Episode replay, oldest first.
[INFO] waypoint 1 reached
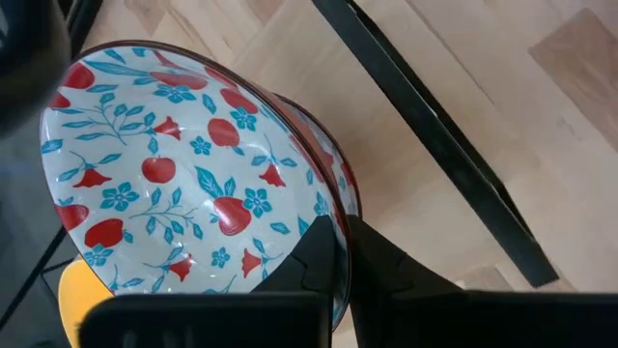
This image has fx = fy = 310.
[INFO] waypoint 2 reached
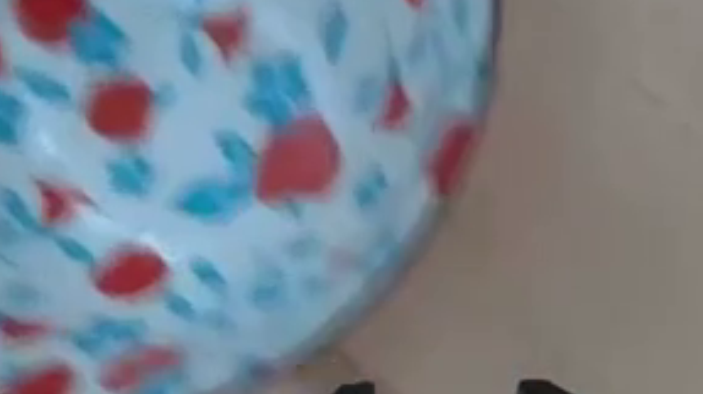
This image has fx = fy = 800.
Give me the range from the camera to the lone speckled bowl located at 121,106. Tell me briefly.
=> It's 0.173 m away.
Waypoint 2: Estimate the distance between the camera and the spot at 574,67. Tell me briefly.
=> 0.161 m from the camera.
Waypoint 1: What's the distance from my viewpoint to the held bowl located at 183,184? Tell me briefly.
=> It's about 0.143 m away.
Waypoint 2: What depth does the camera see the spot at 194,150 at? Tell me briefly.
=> I'd estimate 0.170 m.
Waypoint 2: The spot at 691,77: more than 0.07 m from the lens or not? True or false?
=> True.
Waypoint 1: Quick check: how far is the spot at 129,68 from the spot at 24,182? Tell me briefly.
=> I get 3.185 m.
